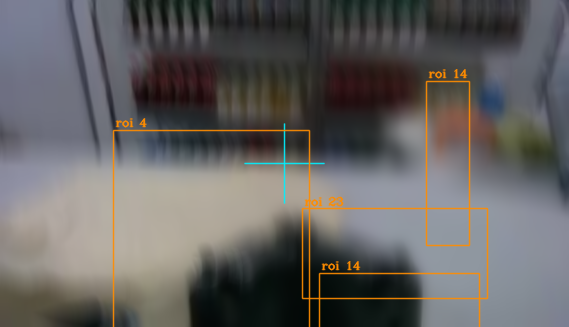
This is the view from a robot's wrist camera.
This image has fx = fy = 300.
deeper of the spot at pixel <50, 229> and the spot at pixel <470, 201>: The spot at pixel <470, 201>.
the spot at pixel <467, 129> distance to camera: 78.7 cm.
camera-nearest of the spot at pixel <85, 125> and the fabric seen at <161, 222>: The fabric seen at <161, 222>.
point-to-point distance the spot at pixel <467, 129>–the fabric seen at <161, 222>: 78.1 cm.
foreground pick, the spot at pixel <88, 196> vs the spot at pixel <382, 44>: The spot at pixel <88, 196>.
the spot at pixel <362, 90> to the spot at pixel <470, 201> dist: 94.5 cm.
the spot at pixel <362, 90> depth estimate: 140.2 cm.
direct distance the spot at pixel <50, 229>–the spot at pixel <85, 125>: 214.5 cm.
